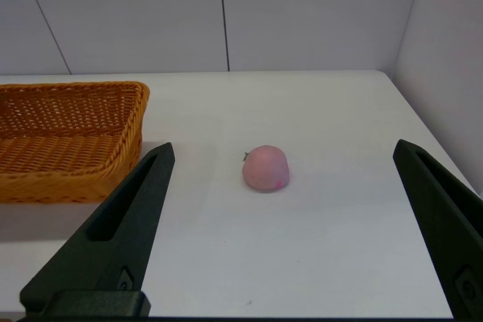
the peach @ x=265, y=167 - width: 5.7 centimeters
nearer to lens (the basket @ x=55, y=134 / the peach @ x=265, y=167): the peach
